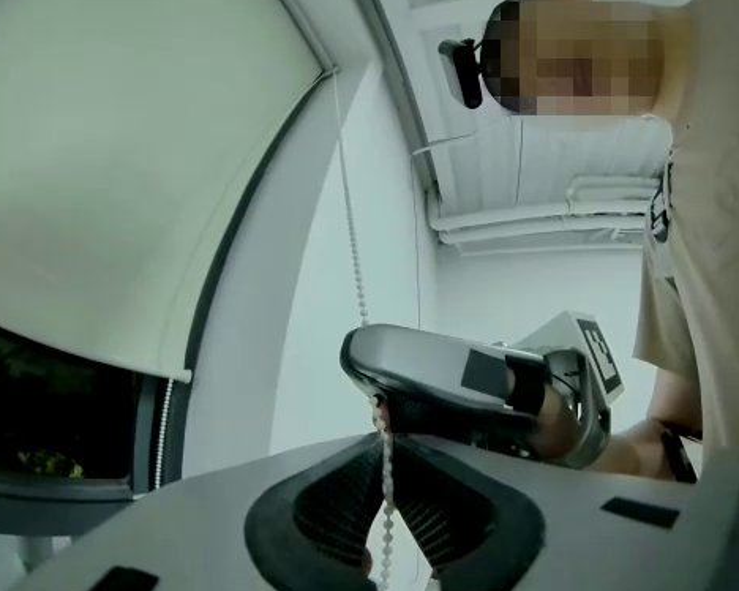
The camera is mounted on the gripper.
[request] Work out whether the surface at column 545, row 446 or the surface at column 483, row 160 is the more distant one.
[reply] The surface at column 483, row 160
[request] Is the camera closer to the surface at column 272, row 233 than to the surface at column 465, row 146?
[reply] Yep
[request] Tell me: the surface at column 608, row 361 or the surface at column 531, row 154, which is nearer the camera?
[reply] The surface at column 608, row 361
